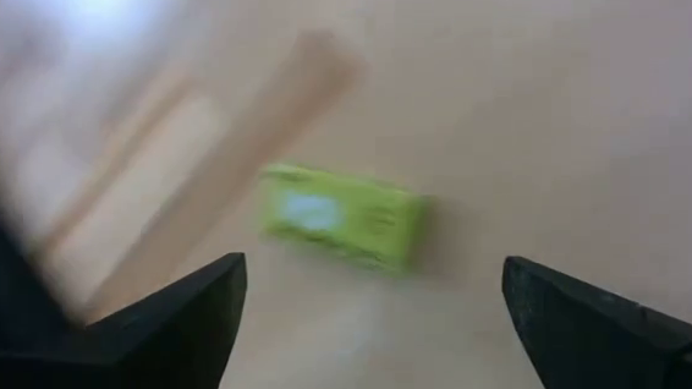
Give me the depth of pixel <561, 225>.
A) 323 mm
B) 125 mm
C) 201 mm
B

Give me the depth of pixel <395, 268>.
A) 140 mm
B) 80 mm
A

Give me the depth of pixel <175, 191>.
A) 338 mm
B) 183 mm
B

Give me the depth of pixel <583, 379>.
A) 53 mm
B) 109 mm
C) 156 mm
D) 76 mm
D

Give me the depth of pixel <224, 124>.
A) 169 mm
B) 308 mm
A

Give me the depth of pixel <179, 77>.
A) 175 mm
B) 83 mm
A

In this picture, how far from the camera is pixel <608, 71>?
A) 58 mm
B) 29 mm
C) 236 mm
D) 117 mm
D

